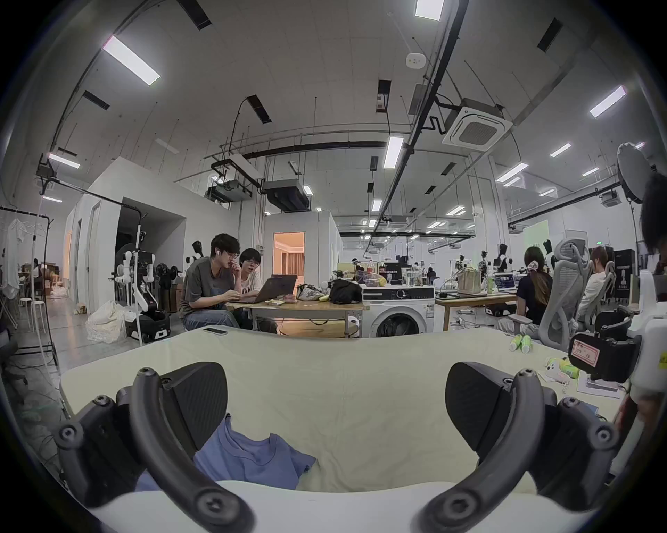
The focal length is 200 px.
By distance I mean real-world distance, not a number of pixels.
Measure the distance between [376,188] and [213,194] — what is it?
21.641 ft

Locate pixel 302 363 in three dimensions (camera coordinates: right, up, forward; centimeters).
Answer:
(-12.9, -40.3, 75.6)

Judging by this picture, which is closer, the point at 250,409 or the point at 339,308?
the point at 250,409

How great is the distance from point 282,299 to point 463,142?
3.84 meters

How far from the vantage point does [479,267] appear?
14.674 ft

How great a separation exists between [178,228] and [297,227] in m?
3.73

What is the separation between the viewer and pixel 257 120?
4348 millimetres

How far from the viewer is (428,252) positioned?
7907 mm

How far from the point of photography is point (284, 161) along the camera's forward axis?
6.47 metres

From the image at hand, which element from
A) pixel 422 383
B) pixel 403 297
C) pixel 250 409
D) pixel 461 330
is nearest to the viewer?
pixel 250 409

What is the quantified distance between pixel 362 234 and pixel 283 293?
724.7 cm

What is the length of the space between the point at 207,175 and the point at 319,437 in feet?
23.23

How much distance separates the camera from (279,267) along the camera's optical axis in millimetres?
6664

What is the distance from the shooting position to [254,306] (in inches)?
49.21

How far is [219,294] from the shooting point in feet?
4.53

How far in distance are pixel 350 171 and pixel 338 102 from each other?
11.312ft

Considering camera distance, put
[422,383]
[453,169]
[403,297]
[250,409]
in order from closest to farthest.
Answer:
[250,409] → [422,383] → [403,297] → [453,169]

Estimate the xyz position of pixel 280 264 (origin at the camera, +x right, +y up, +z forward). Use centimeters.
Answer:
(-184.2, 7.7, 669.2)

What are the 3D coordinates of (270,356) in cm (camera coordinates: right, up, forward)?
(-28.3, -40.2, 80.0)

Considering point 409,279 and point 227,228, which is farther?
point 227,228

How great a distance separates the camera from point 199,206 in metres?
4.39

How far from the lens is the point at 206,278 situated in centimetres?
132.4

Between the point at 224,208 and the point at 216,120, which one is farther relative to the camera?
the point at 224,208
